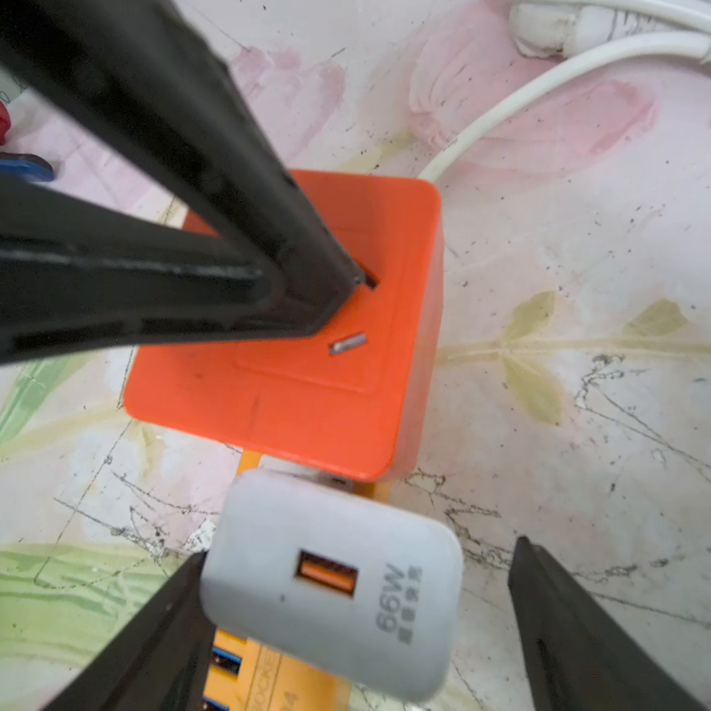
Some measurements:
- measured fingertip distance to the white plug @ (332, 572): 2 cm
